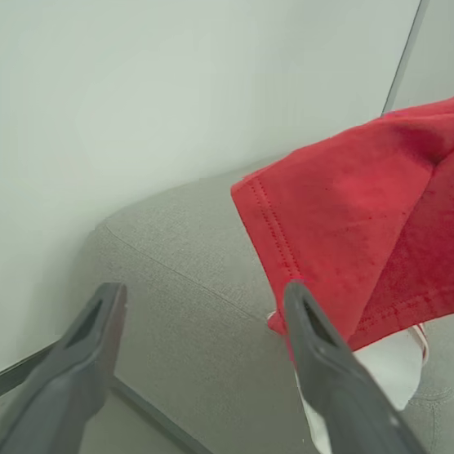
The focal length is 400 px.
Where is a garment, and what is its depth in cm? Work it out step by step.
Pixel: (397, 215)
Opposite edges: (375, 120), (421, 322)
Size in the image = sqrt((421 - 375)**2 + (322 - 120)**2) = 207 px
Physical size ~ 12.3 cm
Distance from the camera = focal length * physical size / size in the image = 400 * 12.3 / 207 = 23.8 cm
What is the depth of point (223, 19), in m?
0.681
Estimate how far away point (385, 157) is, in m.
0.219
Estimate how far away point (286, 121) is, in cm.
105.3
